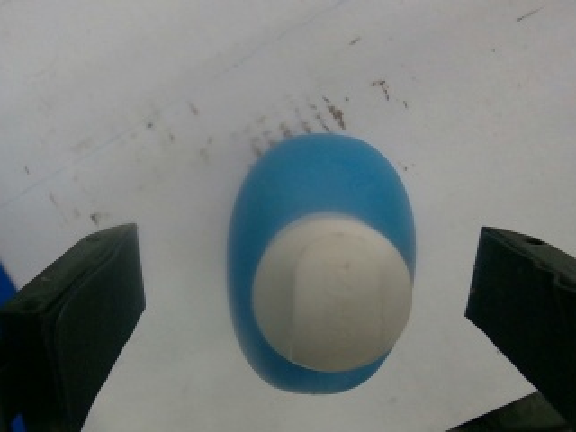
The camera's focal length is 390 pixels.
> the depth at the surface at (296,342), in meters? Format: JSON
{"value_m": 0.07}
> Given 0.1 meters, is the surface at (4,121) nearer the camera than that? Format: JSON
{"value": false}
